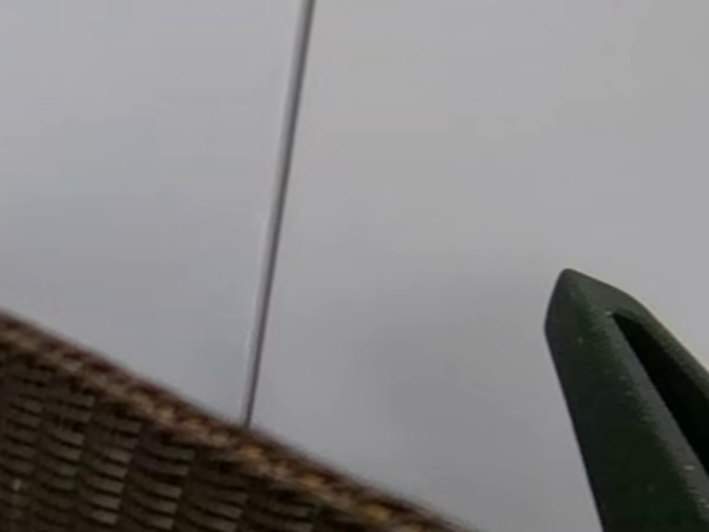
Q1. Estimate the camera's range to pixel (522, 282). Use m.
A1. 0.246 metres.

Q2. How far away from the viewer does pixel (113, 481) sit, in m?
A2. 0.301 metres.

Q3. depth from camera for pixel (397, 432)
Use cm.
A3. 27.4 centimetres.

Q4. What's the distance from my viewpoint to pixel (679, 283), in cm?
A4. 23.1 centimetres.

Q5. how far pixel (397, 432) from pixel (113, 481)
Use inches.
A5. 3.7 inches.

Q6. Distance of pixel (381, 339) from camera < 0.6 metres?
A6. Yes.

